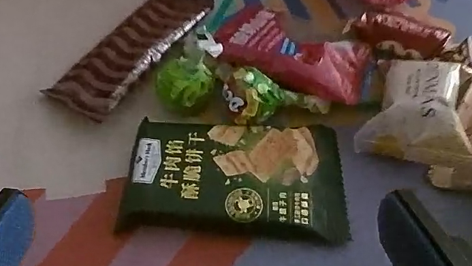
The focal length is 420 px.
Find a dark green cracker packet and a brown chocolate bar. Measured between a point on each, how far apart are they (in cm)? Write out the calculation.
Dark green cracker packet: at (242, 180), depth: about 15.6 cm
Brown chocolate bar: at (95, 84), depth: about 19.3 cm
Offset in the image plane: about 7.5 cm
Depth offset = 19.3 - 15.6 = 3.7 cm
Straight-line distance = sqrt(offset in the image plane^2 + depth offset^2) = sqrt(7.5^2 + 3.7^2) = 8.4 cm
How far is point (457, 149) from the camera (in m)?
0.14
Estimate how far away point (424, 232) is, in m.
0.08
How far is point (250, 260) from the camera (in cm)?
14.4
